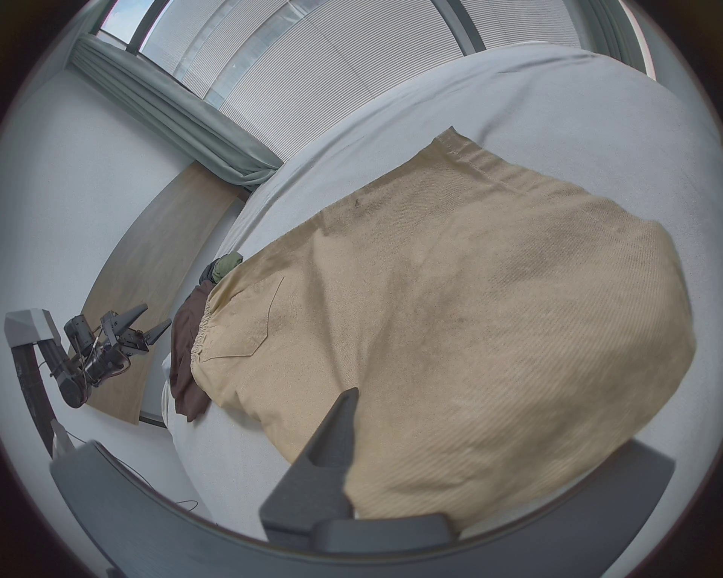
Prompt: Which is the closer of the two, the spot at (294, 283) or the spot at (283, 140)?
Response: The spot at (294, 283) is nearer.

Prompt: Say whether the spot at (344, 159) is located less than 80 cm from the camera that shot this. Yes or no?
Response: yes

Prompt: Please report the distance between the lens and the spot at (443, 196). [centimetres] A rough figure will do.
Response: Approximately 16 cm.

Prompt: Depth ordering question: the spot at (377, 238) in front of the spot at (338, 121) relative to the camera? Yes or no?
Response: yes

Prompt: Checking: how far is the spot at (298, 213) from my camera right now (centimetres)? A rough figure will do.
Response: Roughly 36 cm from the viewpoint.

